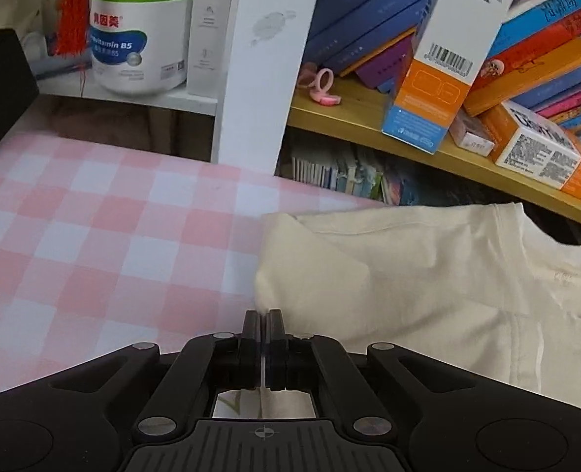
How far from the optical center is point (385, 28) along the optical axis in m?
0.230

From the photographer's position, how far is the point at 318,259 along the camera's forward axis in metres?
0.192

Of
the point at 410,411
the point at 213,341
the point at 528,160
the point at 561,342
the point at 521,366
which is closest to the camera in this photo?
the point at 410,411

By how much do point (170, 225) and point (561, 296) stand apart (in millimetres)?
285

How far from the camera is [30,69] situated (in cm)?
22.8

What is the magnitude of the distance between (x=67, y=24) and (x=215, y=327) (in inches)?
8.16

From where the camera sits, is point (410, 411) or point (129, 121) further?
point (129, 121)

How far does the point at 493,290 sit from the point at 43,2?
0.422m

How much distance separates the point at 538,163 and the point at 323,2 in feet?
0.681

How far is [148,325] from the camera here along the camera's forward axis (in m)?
0.154

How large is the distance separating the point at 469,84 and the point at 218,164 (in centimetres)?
16.6

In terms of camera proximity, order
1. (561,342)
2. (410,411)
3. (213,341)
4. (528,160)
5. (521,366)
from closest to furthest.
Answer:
(410,411) < (213,341) < (521,366) < (561,342) < (528,160)

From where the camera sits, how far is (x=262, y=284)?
17.6cm

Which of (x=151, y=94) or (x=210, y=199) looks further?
(x=151, y=94)

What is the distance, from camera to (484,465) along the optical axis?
0.153ft

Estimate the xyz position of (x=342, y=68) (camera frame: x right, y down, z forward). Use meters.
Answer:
(0.041, -0.126, 0.258)

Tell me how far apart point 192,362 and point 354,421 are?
0.043 meters

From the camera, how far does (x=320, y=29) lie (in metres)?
0.233

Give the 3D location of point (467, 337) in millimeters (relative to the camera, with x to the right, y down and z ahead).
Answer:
(96, 55, 179)

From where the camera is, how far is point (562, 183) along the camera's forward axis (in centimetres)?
25.9

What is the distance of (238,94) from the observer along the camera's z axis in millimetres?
195

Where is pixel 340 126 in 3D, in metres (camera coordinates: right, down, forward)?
(0.033, -0.070, 0.228)

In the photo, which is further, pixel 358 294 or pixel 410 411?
pixel 358 294
